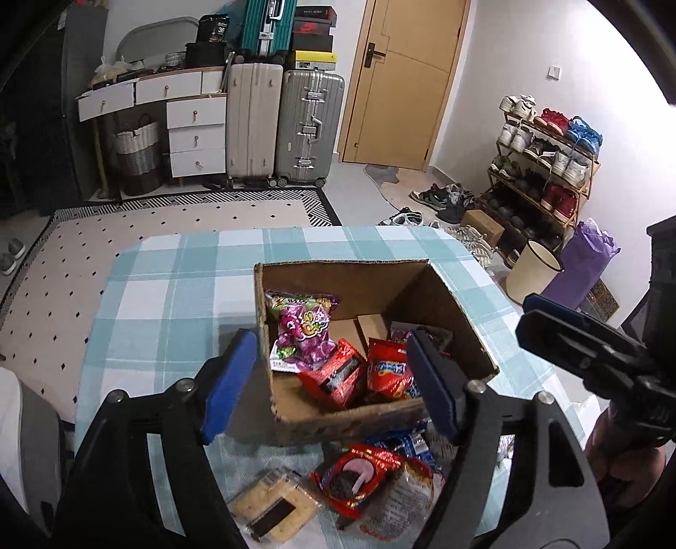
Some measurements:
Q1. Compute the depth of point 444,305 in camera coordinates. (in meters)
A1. 0.276 m

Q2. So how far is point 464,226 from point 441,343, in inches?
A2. 55.9 in

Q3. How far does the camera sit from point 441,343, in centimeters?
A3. 27.0 cm

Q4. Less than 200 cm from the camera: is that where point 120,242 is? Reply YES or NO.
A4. YES

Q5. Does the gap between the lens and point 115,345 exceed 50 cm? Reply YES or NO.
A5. NO

